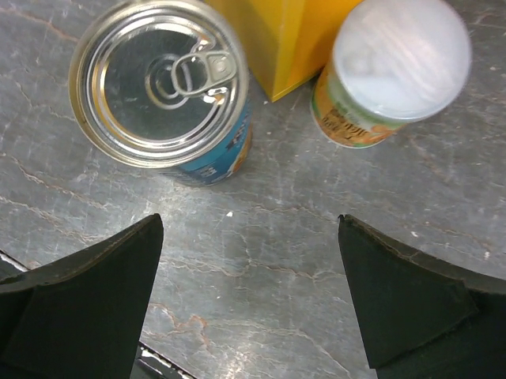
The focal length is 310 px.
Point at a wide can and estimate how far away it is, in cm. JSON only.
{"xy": [159, 80], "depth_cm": 14.6}
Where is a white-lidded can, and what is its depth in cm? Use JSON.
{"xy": [398, 66], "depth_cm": 16.7}
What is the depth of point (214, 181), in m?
0.240
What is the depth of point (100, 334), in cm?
8.9
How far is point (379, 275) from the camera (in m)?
0.102
